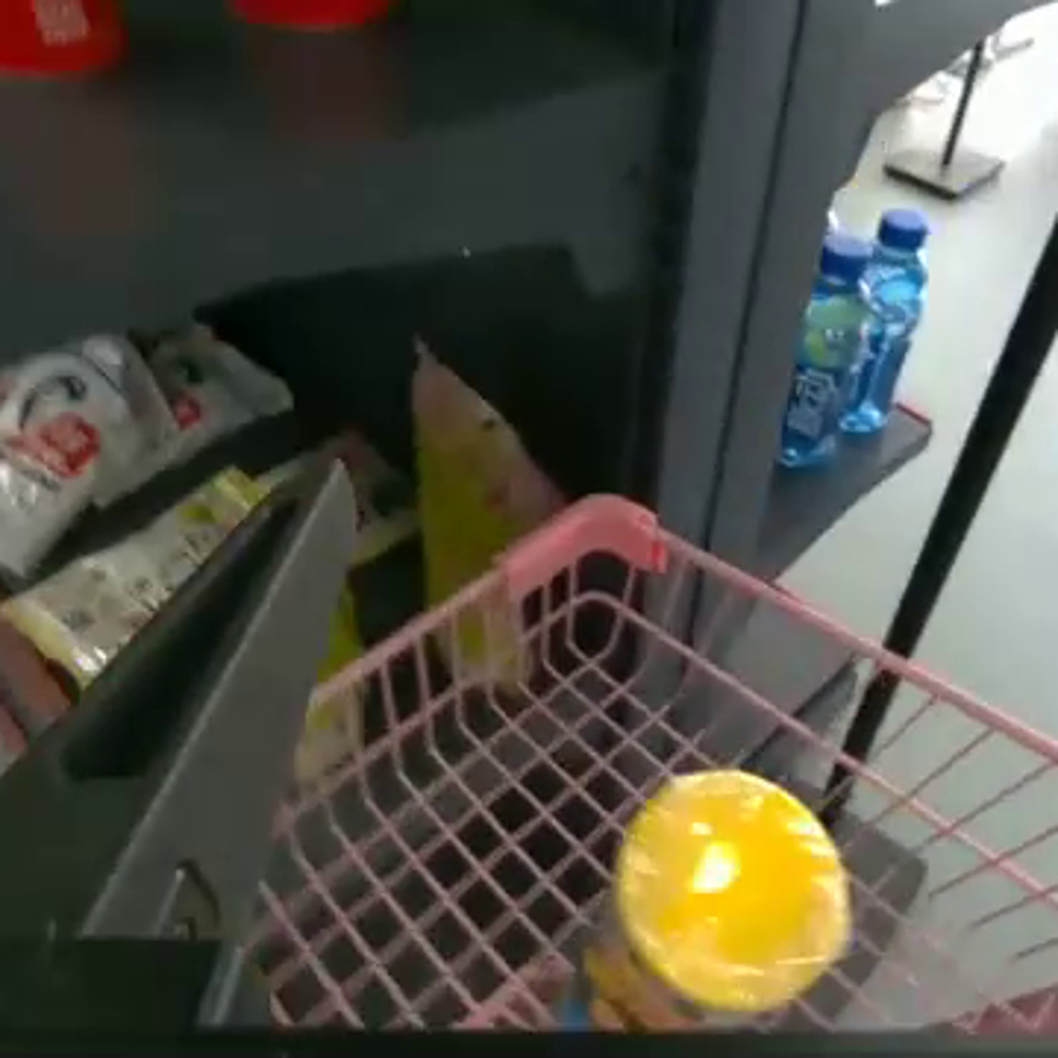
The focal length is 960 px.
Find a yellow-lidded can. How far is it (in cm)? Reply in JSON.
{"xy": [727, 871], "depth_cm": 29.4}
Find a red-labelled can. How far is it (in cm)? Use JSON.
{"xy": [22, 42], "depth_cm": 31.1}
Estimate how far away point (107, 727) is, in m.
0.083
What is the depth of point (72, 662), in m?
0.611
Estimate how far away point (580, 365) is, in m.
0.541
